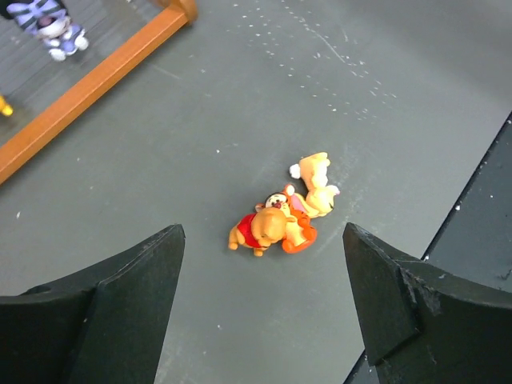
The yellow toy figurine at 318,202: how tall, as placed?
2.4 cm
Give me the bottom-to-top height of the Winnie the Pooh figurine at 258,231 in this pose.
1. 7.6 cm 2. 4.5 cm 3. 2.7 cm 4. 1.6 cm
2. 4.5 cm
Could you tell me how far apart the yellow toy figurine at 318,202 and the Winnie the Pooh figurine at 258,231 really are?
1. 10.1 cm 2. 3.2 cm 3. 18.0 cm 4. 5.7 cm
4. 5.7 cm
